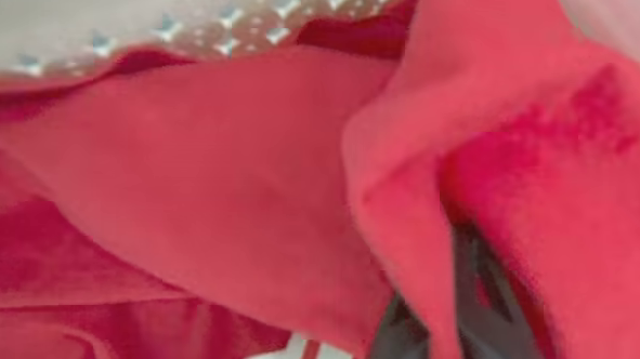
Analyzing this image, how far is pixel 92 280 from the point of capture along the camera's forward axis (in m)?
0.15

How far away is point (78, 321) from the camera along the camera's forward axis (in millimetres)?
151

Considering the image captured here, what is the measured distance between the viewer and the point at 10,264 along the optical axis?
0.480 feet

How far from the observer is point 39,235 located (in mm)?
148

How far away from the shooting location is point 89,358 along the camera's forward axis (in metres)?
0.15

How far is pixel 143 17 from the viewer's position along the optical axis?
112mm
